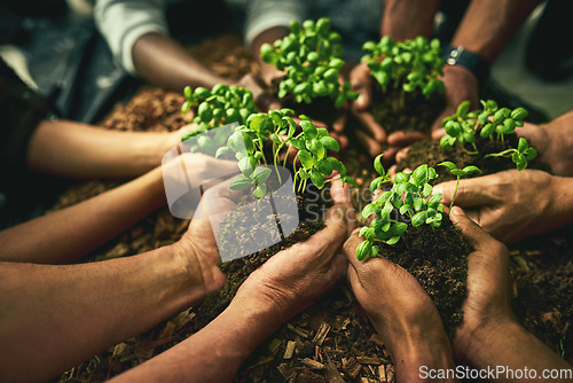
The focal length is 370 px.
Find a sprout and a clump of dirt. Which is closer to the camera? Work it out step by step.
Sprout: at (406, 204), depth ≈ 30.9 cm
Clump of dirt: at (463, 157), depth ≈ 39.0 cm
Comparison: 30.9 < 39.0
Answer: sprout
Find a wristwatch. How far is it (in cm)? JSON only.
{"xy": [466, 62], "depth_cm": 50.4}
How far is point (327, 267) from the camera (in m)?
0.359
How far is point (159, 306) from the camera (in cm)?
35.8
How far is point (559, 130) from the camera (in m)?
0.421
